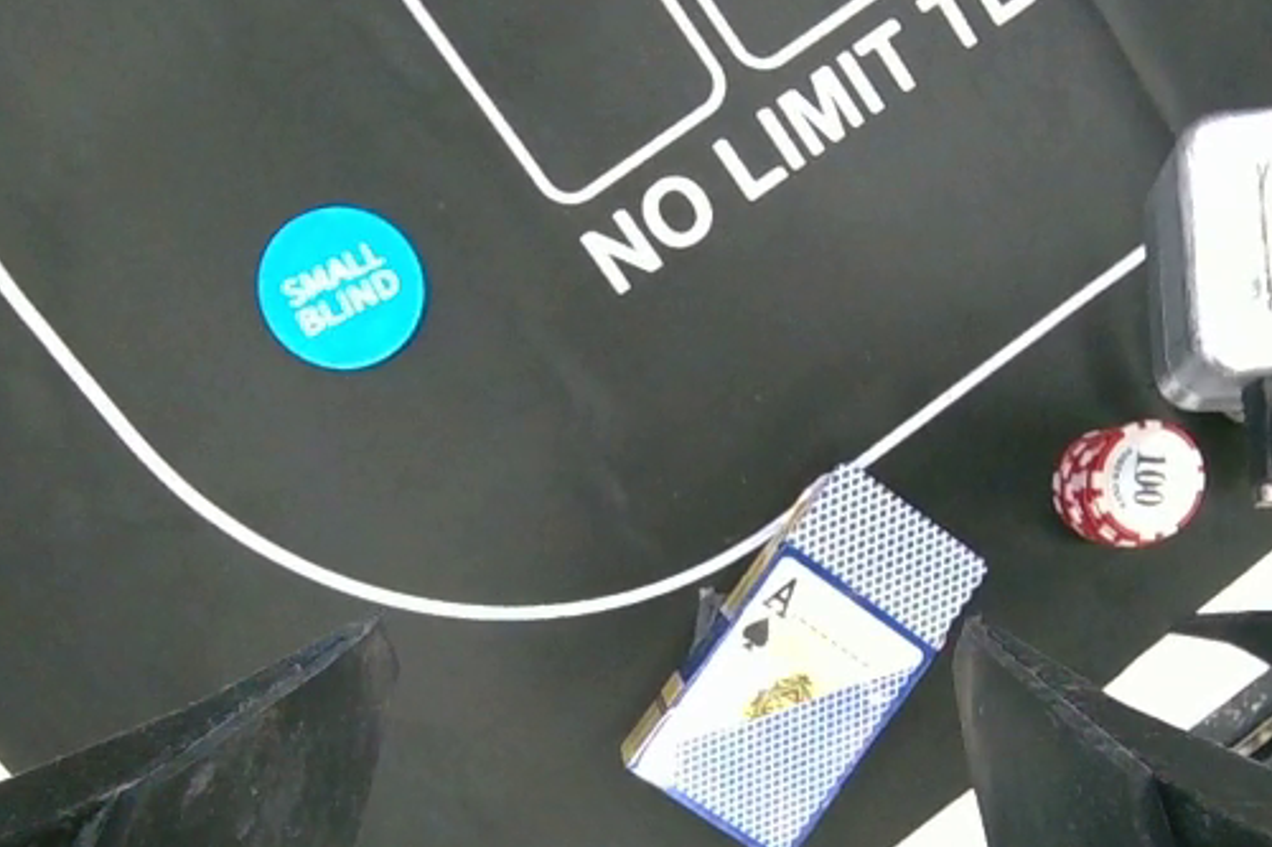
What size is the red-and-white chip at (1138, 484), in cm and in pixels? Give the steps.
True size ≈ 5.0 cm
Edge pixels: (1053, 501), (1205, 471)
Size in pixels = √((1205 - 1053)² + (501 - 471)²) = 155 px
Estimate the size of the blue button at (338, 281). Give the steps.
True size ≈ 5.1 cm
Edge pixels: (305, 214), (378, 362)
Size in pixels = √((378 - 305)² + (362 - 214)²) = 165 px
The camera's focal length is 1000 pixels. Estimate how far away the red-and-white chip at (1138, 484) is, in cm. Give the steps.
Depth = focal length · true size / size in pixels = 1000 · 5.0 / 155 = 32.3 cm
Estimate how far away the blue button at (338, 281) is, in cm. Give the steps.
Depth = focal length · true size / size in pixels = 1000 · 5.1 / 165 = 30.9 cm
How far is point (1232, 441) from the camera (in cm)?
36.7
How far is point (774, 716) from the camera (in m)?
0.327
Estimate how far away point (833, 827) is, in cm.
35.7
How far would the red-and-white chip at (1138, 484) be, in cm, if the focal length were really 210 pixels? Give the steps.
Depth = focal length · true size / size in pixels = 210 · 5.0 / 155 = 6.8 cm
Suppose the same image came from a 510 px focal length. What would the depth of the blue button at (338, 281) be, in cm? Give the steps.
Depth = focal length · true size / size in pixels = 510 · 5.1 / 165 = 15.8 cm
